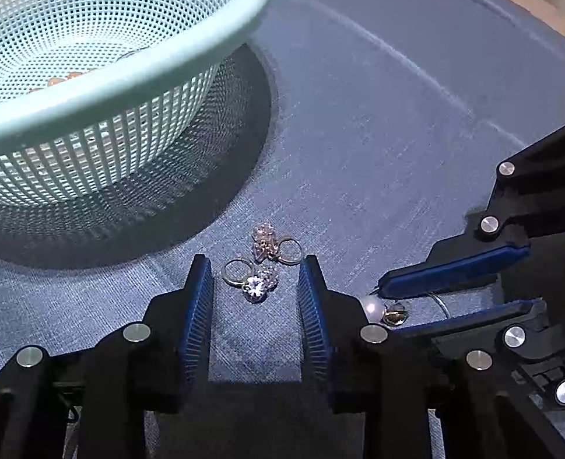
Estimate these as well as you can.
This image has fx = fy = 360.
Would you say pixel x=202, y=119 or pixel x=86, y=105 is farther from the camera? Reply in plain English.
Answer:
It would be pixel x=202, y=119.
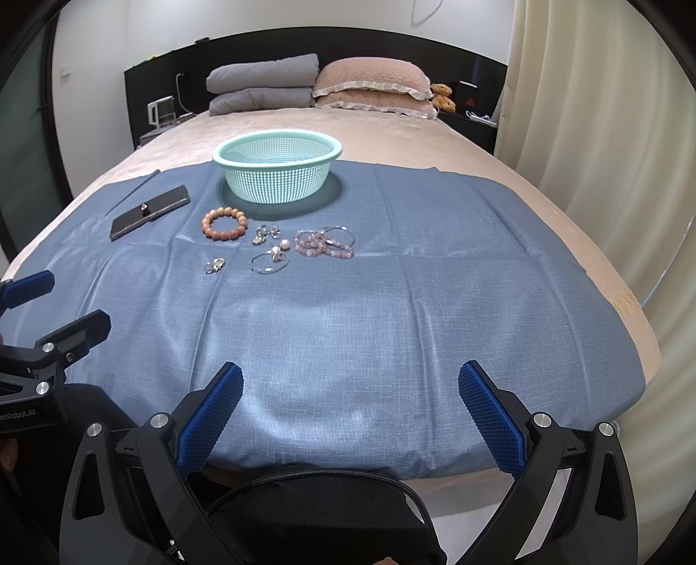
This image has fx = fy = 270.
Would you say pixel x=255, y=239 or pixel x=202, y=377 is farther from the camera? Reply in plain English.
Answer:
It would be pixel x=255, y=239.
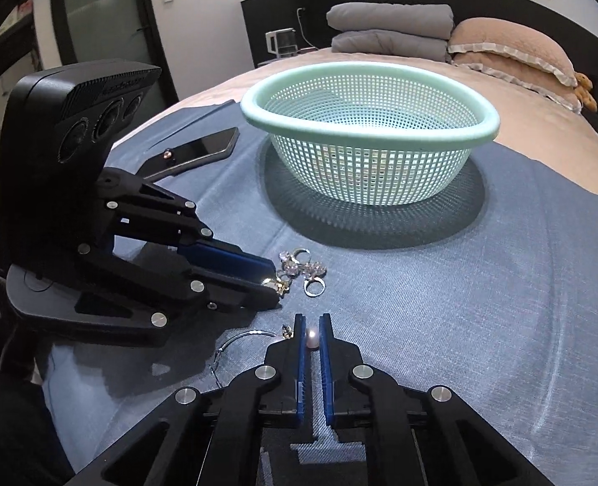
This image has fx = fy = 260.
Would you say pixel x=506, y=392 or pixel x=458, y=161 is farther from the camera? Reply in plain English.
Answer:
It would be pixel x=458, y=161.
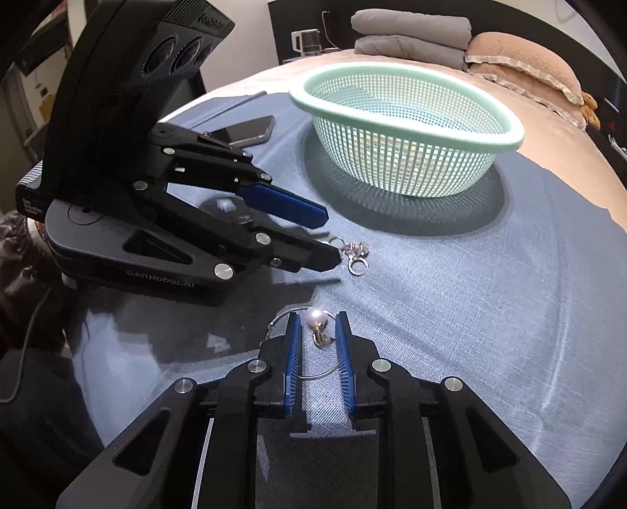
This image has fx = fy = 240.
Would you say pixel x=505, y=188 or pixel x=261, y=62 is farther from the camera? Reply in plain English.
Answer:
It would be pixel x=261, y=62.
